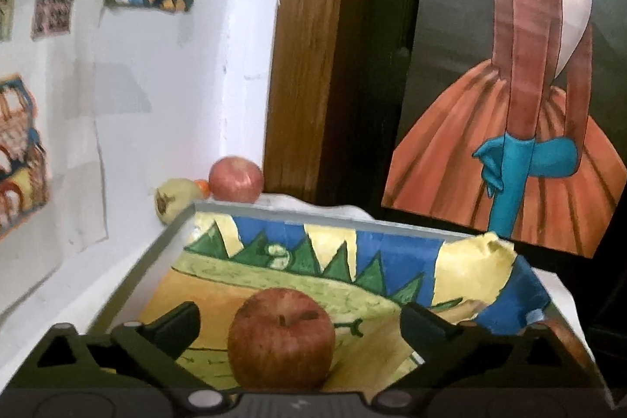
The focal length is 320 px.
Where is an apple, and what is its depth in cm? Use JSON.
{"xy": [281, 340], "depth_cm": 15.7}
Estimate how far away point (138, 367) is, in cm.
7.3
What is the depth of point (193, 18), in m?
0.29
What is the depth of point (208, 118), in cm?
39.1
